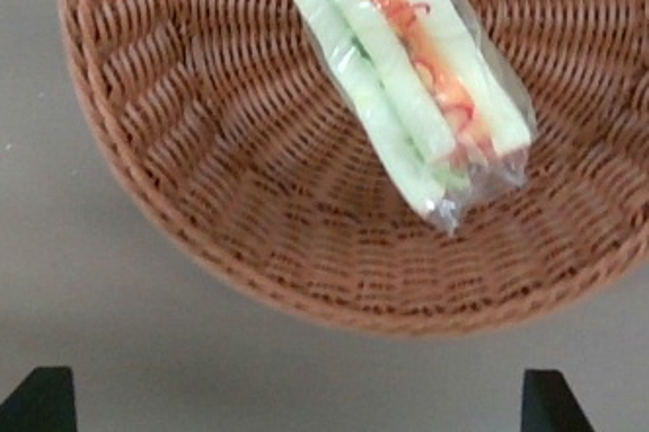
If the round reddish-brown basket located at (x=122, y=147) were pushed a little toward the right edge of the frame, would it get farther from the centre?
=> no
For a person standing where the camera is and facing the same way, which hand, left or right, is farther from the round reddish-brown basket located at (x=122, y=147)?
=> right
